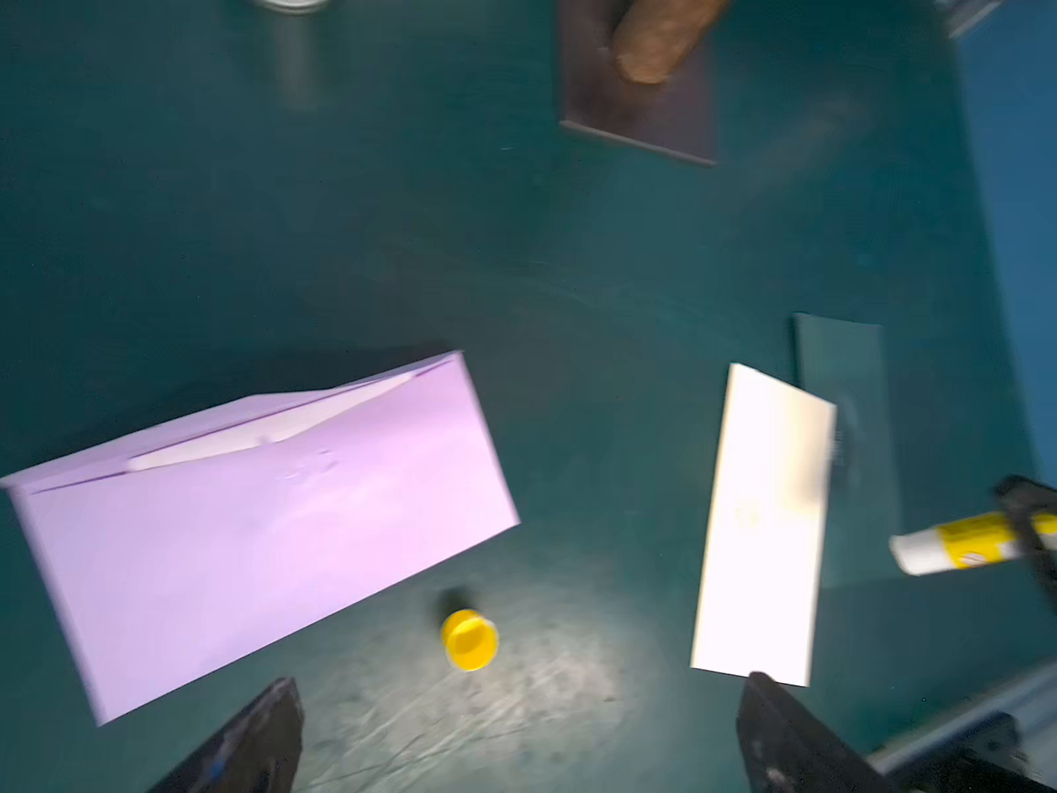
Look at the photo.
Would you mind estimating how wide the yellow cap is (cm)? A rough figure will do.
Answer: 3 centimetres
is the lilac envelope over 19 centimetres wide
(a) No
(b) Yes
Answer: a
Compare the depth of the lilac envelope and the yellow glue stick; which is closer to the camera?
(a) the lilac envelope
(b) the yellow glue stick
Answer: a
